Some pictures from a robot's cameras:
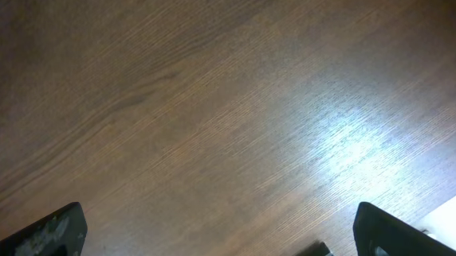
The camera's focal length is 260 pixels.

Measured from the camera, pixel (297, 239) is three hundred eighty-one millimetres away.
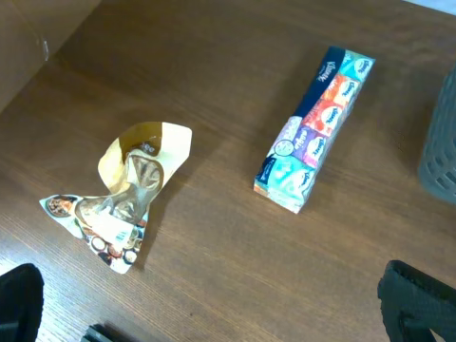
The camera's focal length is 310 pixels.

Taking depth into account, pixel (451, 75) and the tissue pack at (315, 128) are two hundred twenty-five millimetres apart.
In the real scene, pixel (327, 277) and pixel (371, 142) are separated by two hundred eighteen millimetres, point to point.
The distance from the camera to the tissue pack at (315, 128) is four hundred twenty-nine millimetres.
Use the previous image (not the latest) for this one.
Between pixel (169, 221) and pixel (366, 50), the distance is three hundred forty-three millimetres.
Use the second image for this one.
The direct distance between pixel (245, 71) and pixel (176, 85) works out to one hundred twenty-two millimetres.
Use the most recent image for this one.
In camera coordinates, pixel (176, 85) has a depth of five hundred thirty-seven millimetres.
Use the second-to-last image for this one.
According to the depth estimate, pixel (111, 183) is three hundred thirty-six millimetres from the camera.
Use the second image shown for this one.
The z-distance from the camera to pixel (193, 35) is five hundred eighty millimetres.
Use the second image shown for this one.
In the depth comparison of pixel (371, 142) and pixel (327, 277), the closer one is pixel (327, 277).
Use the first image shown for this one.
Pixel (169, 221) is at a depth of three hundred fifty-six millimetres.
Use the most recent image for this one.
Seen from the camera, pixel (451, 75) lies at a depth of four hundred fifty-two millimetres.
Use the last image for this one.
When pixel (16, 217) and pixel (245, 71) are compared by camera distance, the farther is pixel (245, 71).
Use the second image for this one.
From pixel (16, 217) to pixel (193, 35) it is four hundred thirty millimetres.
